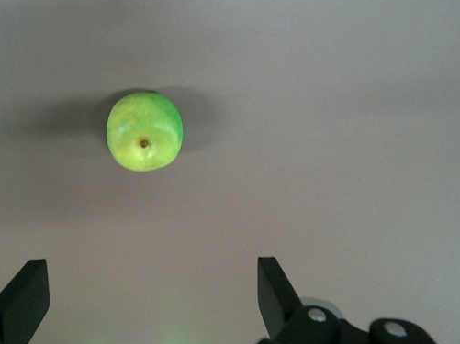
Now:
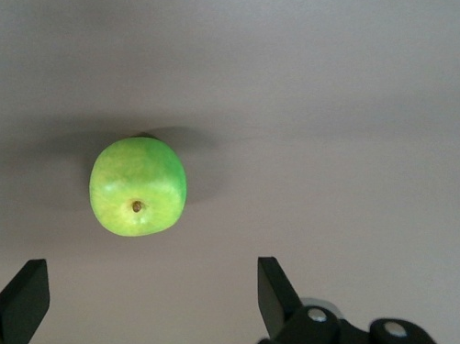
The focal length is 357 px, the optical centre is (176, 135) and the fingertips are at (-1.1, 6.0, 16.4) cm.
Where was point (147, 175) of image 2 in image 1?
[152, 117]
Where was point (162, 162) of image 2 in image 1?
[163, 109]
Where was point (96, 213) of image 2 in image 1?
[112, 149]
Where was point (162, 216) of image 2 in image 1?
[163, 151]
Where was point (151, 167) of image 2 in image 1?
[155, 111]
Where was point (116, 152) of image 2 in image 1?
[128, 101]
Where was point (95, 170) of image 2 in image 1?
[112, 114]
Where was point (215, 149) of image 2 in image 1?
[207, 104]
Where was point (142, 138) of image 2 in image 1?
[148, 93]
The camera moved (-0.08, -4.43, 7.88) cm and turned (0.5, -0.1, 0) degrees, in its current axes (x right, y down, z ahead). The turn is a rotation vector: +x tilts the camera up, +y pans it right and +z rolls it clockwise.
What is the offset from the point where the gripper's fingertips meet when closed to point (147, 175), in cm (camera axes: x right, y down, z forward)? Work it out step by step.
Same point in image 1: (152, 117)
Lens distortion: small
Corrected for the turn = (152, 117) rotated by (-0.5, 0.1, 0) degrees = (153, 120)
Parallax in y = 120 - 175 = -55 px
Pixels from centre = 120 - 135 = -15 px
Depth = (focal length × move down - pixels from centre × move ahead) / parallax = (357 × (-4.43) - (-15) × 7.88) / (-55) = (-1581.51 - (-118.2)) / (-55) = -1463.31 / (-55) = 26.6 cm
Right of the camera = (x - centre x) × depth / focal length = (147 - 176) × 26.6 / 357 = -2.2 cm
Down from the camera = (y - centre y) × depth / focal length = (175 - 135) × 26.6 / 357 = 3.0 cm
From the fingertips = (right, down, depth) - fingertips = (-2.2, 3.0, 26.6) - (-1.1, 6.0, 16.4) = (-1.1, -3.0, 10.2) cm
Would closing now pinch that exact spot? no
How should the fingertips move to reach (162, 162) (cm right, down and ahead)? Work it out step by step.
Same point in image 1: (163, 109)
Lens distortion: small
Corrected for the turn = (163, 109) rotated by (-0.5, 0.1, 0) degrees = (164, 112)
Parallax in y = 112 - 162 = -50 px
Pixels from centre = 112 - 135 = -23 px
Depth = (focal length × move down - pixels from centre × move ahead) / parallax = (357 × (-4.43) - (-23) × 7.88) / (-50) = (-1581.51 - (-181.24)) / (-50) = -1400.27 / (-50) = 28.0 cm
Right of the camera = (x - centre x) × depth / focal length = (162 - 176) × 28.0 / 357 = -1.1 cm
Down from the camera = (y - centre y) × depth / focal length = (162 - 135) × 28.0 / 357 = 2.1 cm
From the fingertips = (right, down, depth) - fingertips = (-1.1, 2.1, 28.0) - (-1.1, 6.0, 16.4) = (0.0, -3.9, 11.6) cm
Would closing now pinch that exact spot? no
